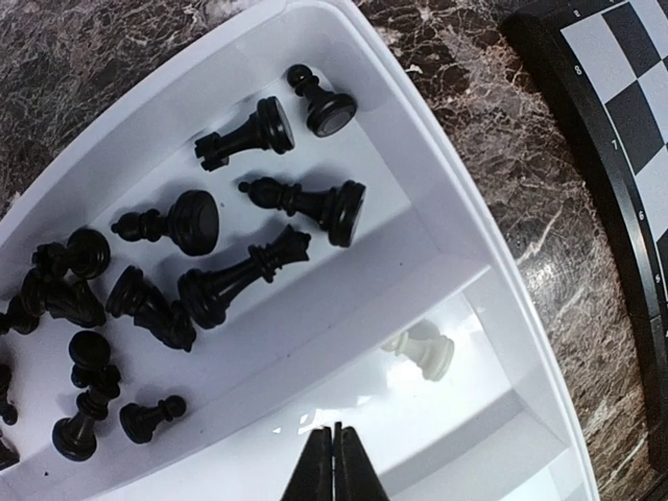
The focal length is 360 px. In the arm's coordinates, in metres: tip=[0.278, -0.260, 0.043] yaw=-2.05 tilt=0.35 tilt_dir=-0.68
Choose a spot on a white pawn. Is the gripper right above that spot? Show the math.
White pawn: pixel (432, 354)
Going straight down, the gripper lands at: (327, 401)
Offset right in the image ~ 0.036 m
Offset up in the image ~ 0.016 m
Image right, in the arm's axes = (cos(yaw), sin(yaw)) = (cos(-2.05), sin(-2.05)) = (-0.461, -0.887)
Image up, in the arm's axes = (-sin(yaw), cos(yaw)) = (0.887, -0.461)
Move = offset right * image right + offset up * image up = 0.036 * (-0.461, -0.887) + 0.016 * (0.887, -0.461) = (-0.002, -0.039) m
Target = tip + move = (0.278, -0.260) + (-0.002, -0.039) = (0.276, -0.299) m
Length of the move = sqrt((-0.002)**2 + (-0.039)**2) = 0.039 m
Lined up (within 0.02 m)? 0.039 >= 0.02, so no
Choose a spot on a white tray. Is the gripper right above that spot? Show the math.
White tray: pixel (295, 364)
Going straight down, the gripper lands at: (327, 401)
Offset right in the image ~ -0.010 m
Offset up in the image ~ 0.020 m
Image right, in the arm's axes = (cos(yaw), sin(yaw)) = (cos(-2.05), sin(-2.05)) = (-0.461, -0.887)
Image up, in the arm's axes = (-sin(yaw), cos(yaw)) = (0.887, -0.461)
Move = offset right * image right + offset up * image up = -0.010 * (-0.461, -0.887) + 0.020 * (0.887, -0.461) = (0.022, 0.000) m
Target = tip + move = (0.278, -0.260) + (0.022, 0.000) = (0.300, -0.260) m
Length of the move = sqrt(0.022**2 + 0.000**2) = 0.022 m
Lined up (within 0.02 m)? 0.022 >= 0.02, so no
